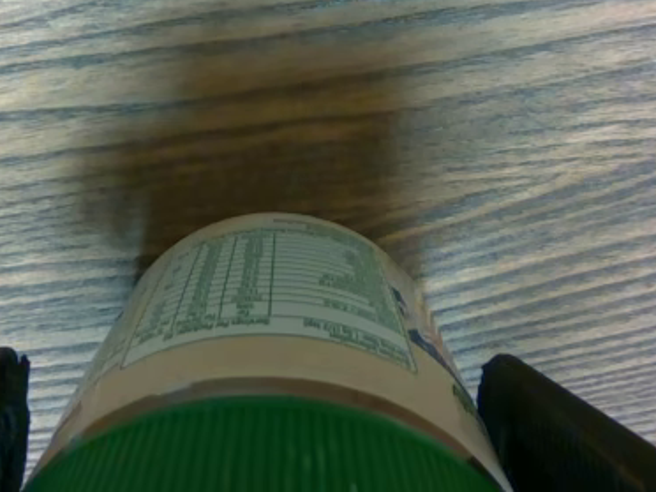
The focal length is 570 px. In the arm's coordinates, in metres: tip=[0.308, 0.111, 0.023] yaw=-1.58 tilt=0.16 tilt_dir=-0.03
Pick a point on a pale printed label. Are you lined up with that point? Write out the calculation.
Pale printed label: pixel (265, 334)
Going straight down, the gripper lands at: (267, 293)
Offset right in the image ≈ 0.000 m
Offset up in the image ≈ 0.019 m, ignoring height (the point only appears below the landing spot because of the viewpoint)
Image right, in the arm's axes = (cos(yaw), sin(yaw)) = (cos(-1.58), sin(-1.58)) = (-0.009, -1.000)
Image up, in the arm's axes = (-sin(yaw), cos(yaw)) = (1.000, -0.009)
Move = offset right × image right + offset up × image up = 0.000 × (-0.009, -1.000) + 0.019 × (1.000, -0.009) = (0.019, 0.000) m
Target = tip + move = (0.308, 0.111) + (0.019, 0.000) = (0.327, 0.111) m
Length of the move = √(0.019² + 0.000²) = 0.019 m
Lined up (within 0.02 m)? 0.019 < 0.02, so yes
